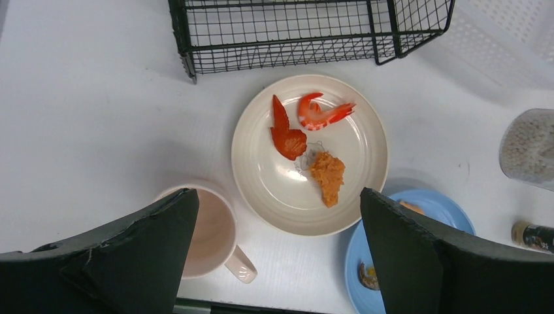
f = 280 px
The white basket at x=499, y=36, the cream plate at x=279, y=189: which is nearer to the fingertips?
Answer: The cream plate
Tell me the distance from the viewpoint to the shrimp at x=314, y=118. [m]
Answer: 0.357m
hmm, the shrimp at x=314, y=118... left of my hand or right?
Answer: Right
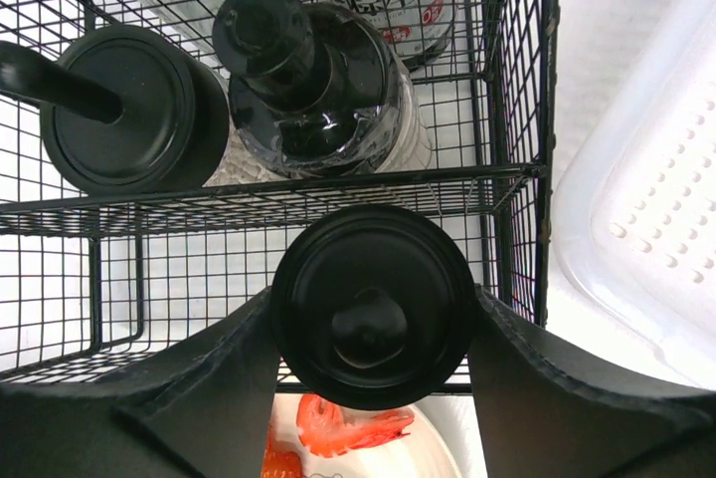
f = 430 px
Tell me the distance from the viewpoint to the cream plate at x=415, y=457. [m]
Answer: 0.265m
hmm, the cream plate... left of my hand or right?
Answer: Right
